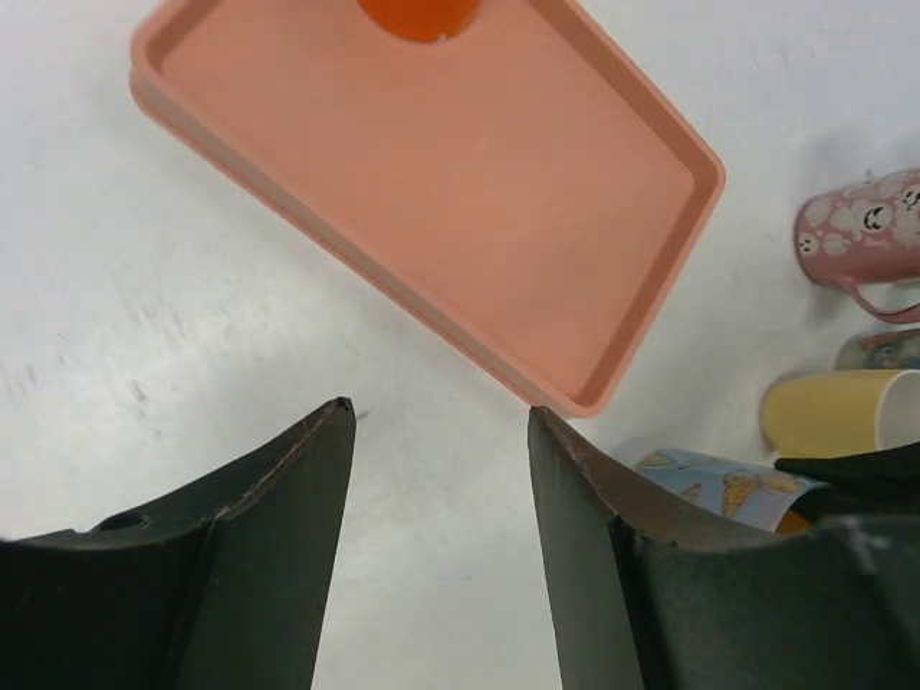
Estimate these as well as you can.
> Which direction, right or left, in the camera's frame, would you tell someone to slide the yellow mug at (835, 413) so it sits level with the gripper side to side?
left
> Turn the image a quarter turn anticlockwise: which of the pink mug at (857, 230) or the yellow mug at (835, 413) is then nearer the right-hand edge?
the yellow mug
